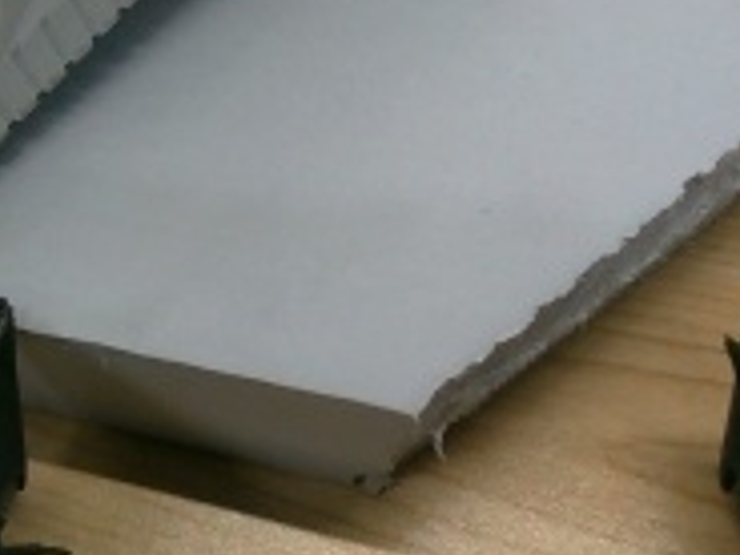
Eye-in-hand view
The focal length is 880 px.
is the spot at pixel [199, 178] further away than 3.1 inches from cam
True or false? true
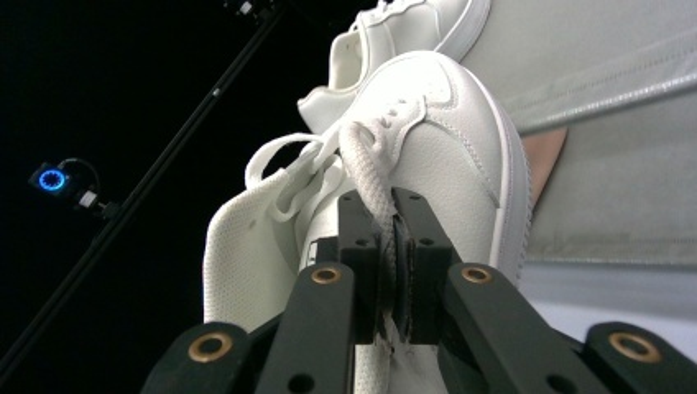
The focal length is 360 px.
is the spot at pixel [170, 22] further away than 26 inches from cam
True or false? true
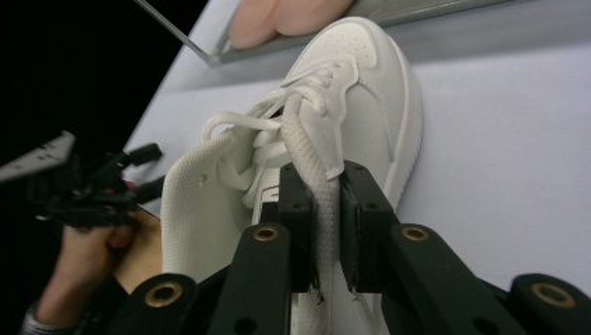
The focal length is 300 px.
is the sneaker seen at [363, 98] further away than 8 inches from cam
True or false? false
